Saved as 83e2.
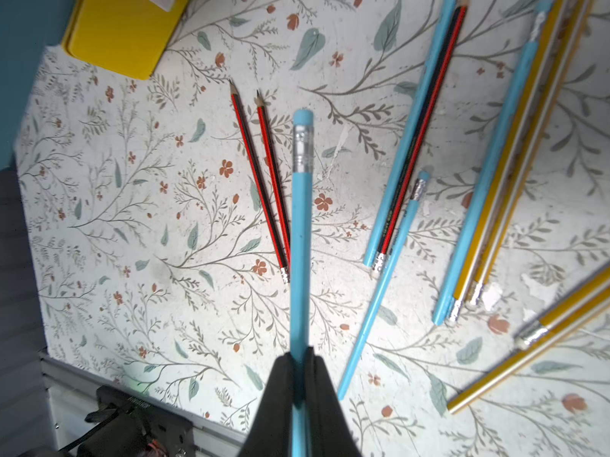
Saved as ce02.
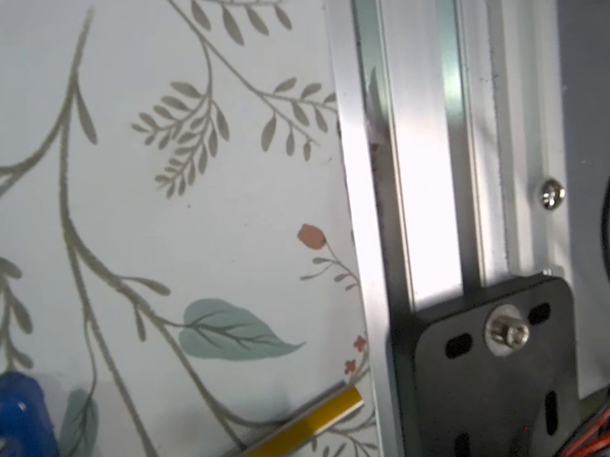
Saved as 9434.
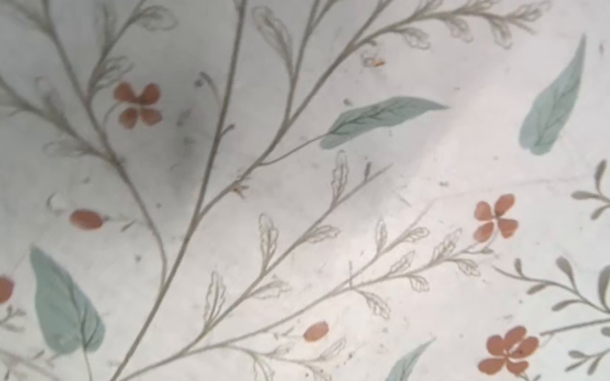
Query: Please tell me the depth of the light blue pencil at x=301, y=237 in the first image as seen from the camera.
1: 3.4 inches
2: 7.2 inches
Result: 1
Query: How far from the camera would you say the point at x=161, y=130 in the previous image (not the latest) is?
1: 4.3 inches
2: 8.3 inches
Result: 1
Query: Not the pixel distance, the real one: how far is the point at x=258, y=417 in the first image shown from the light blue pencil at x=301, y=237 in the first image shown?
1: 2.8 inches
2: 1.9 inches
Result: 2
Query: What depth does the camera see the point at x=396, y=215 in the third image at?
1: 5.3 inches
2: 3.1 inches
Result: 1
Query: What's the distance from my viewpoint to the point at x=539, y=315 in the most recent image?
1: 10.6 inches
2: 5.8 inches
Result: 2
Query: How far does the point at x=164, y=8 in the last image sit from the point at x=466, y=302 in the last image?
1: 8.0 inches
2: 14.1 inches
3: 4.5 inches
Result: 3
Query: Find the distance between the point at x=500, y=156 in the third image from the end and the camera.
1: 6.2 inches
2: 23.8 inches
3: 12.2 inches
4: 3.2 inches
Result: 1
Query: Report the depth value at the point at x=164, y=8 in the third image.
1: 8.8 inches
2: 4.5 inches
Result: 2
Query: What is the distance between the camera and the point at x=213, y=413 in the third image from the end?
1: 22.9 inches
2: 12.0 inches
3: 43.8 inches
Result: 2
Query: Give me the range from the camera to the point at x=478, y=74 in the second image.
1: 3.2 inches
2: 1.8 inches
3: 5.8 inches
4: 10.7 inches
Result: 3
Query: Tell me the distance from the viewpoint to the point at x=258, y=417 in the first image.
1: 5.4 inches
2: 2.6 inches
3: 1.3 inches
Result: 2
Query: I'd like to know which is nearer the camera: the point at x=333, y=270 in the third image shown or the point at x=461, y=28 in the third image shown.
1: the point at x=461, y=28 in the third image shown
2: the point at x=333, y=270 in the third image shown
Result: 1
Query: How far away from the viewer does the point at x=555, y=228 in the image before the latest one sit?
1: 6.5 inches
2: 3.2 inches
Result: 1
